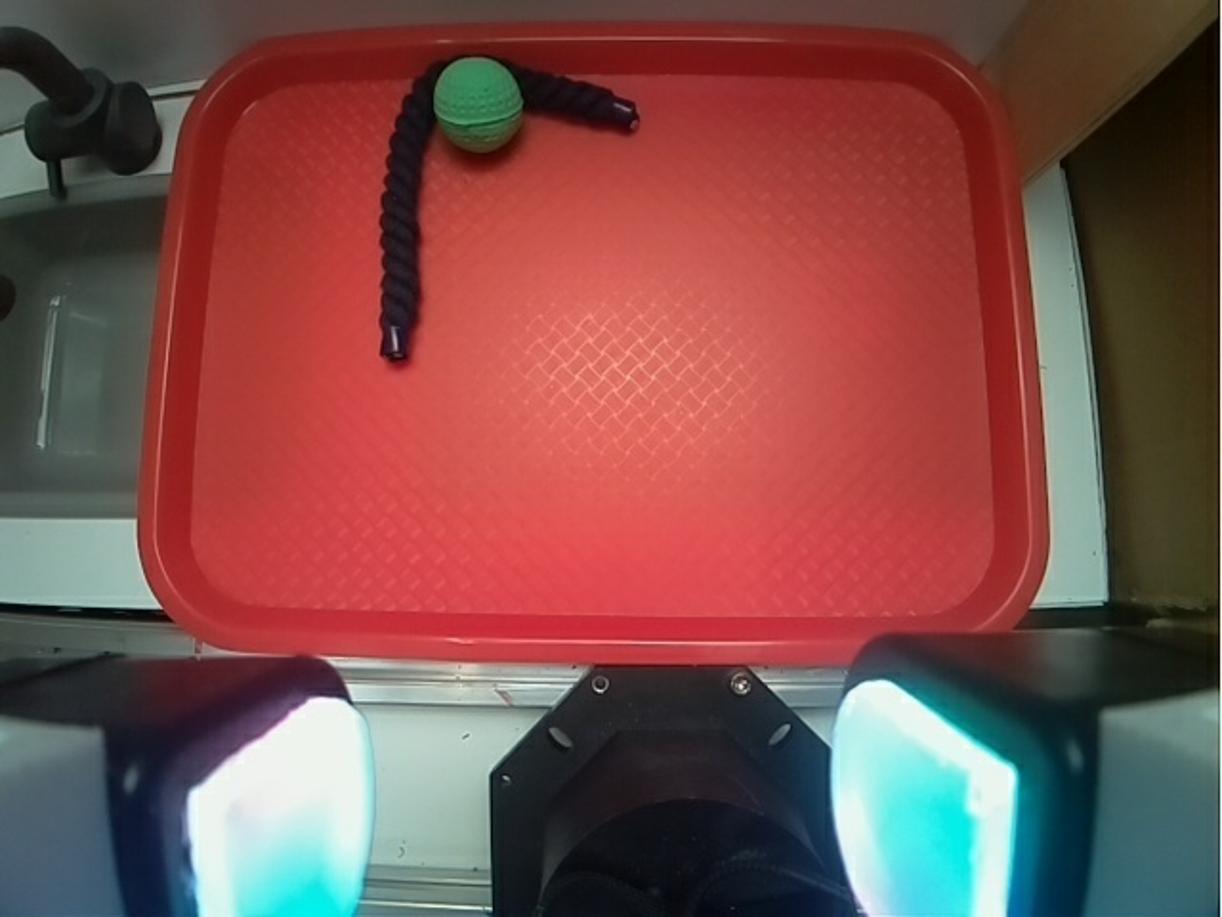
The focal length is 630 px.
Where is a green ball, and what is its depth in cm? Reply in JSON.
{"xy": [478, 102], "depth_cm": 30.0}
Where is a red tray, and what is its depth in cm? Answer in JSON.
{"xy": [611, 619], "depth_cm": 29.1}
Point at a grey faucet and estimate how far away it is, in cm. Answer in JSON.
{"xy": [79, 115], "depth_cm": 29.3}
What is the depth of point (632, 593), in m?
0.295
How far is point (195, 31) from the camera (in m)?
0.307
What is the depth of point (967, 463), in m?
0.301
